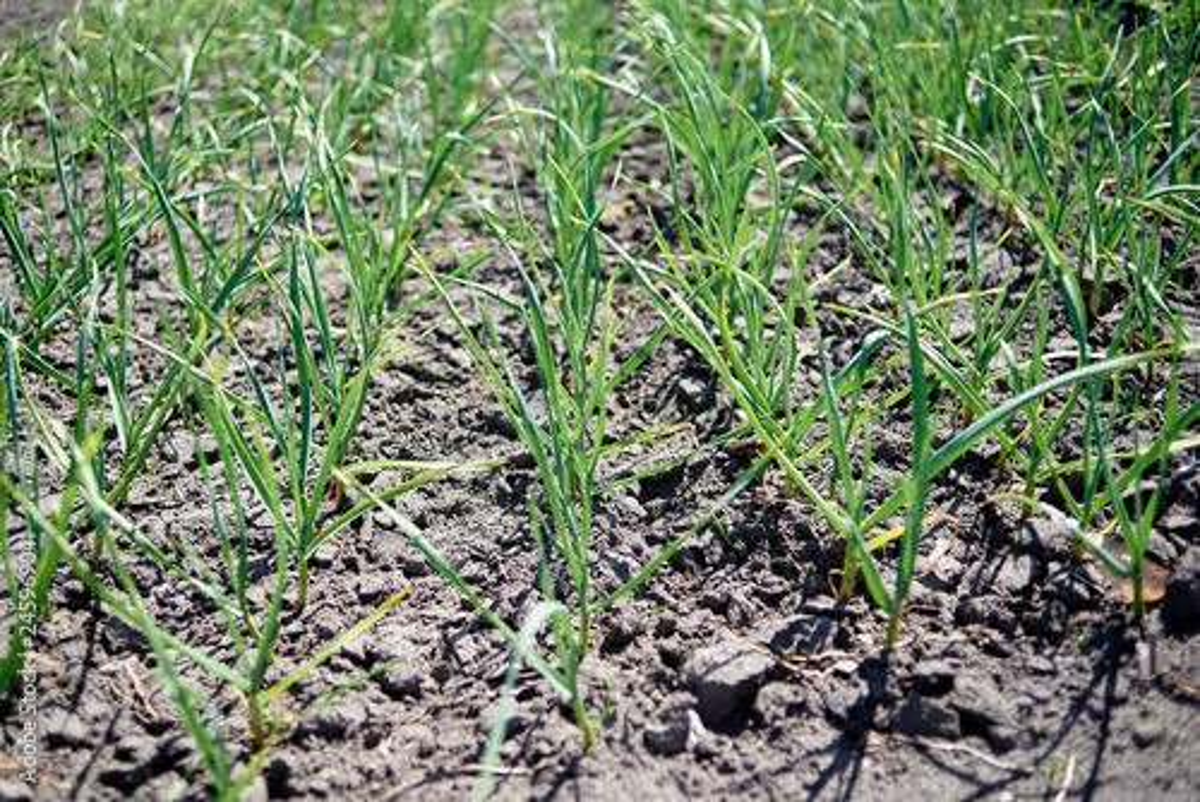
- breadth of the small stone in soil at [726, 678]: 3.8 cm
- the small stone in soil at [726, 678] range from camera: 71.7 cm
